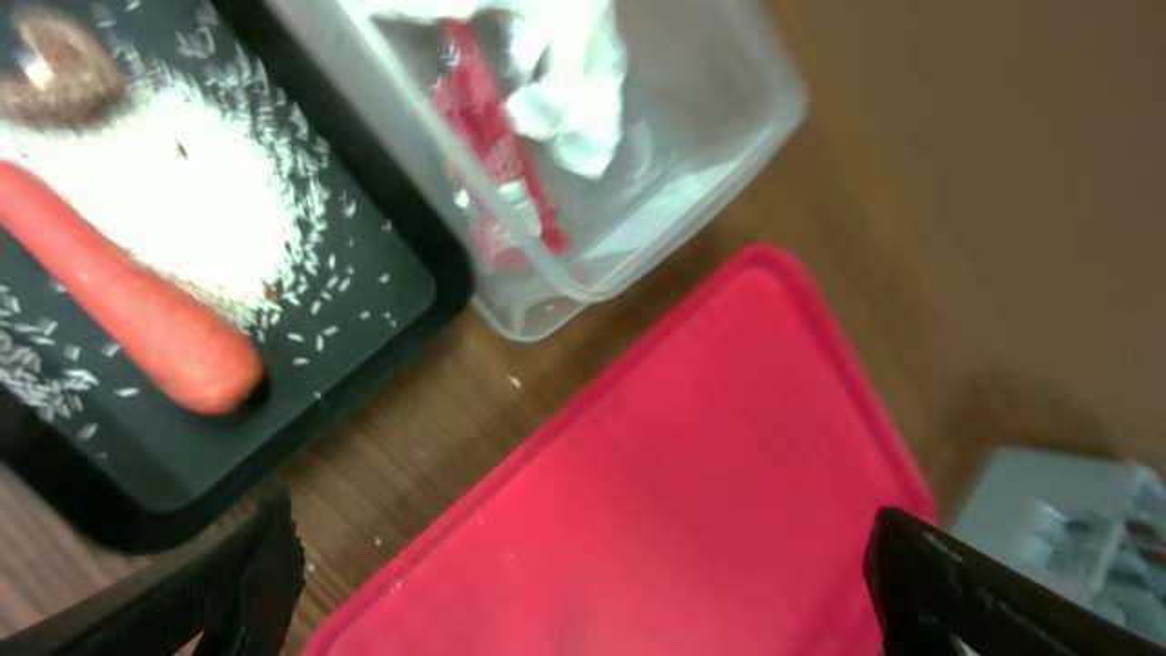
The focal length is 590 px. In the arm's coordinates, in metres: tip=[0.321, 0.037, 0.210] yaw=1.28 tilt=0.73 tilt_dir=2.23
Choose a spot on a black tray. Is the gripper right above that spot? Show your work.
Black tray: pixel (110, 483)
Spot straight below the gripper: (372, 441)
Gap right in the image ≈ -0.104 m
Gap up in the image ≈ -0.015 m
Image right, in the arm's axes = (cos(yaw), sin(yaw)) = (cos(1.28), sin(1.28)) = (0.287, 0.958)
Image up, in the arm's axes = (-sin(yaw), cos(yaw)) = (-0.958, 0.287)
Move = gap right × image right + gap up × image up = -0.104 × (0.287, 0.958) + (-0.015) × (-0.958, 0.287) = (-0.015, -0.104) m
Target = tip + move = (0.321, 0.037) + (-0.015, -0.104) = (0.306, -0.067) m
Distance to move = √((-0.015)² + (-0.104)²) = 0.105 m
Lined up (within 0.02 m)? 0.105 ≥ 0.02, so no
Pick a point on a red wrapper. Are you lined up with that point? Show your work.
Red wrapper: pixel (496, 155)
Spot straight below the gripper: (372, 441)
Gap right in the image ≈ 0.050 m
Gap up in the image ≈ 0.150 m
Image right, in the arm's axes = (cos(yaw), sin(yaw)) = (cos(1.28), sin(1.28)) = (0.287, 0.958)
Image up, in the arm's axes = (-sin(yaw), cos(yaw)) = (-0.958, 0.287)
Move = gap right × image right + gap up × image up = 0.050 × (0.287, 0.958) + 0.150 × (-0.958, 0.287) = (-0.129, 0.091) m
Target = tip + move = (0.321, 0.037) + (-0.129, 0.091) = (0.192, 0.128) m
Distance to move = √((-0.129)² + 0.091²) = 0.158 m
Lined up (within 0.02 m)? 0.158 ≥ 0.02, so no
